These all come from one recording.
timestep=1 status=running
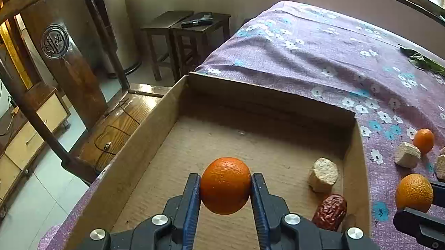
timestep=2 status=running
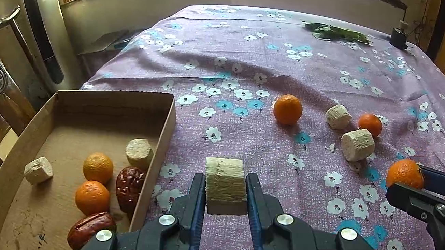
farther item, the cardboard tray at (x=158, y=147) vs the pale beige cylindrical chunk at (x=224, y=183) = The cardboard tray.
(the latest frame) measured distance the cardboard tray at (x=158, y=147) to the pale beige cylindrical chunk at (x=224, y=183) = 10 centimetres.
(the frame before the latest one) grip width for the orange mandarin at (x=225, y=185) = 3 centimetres.
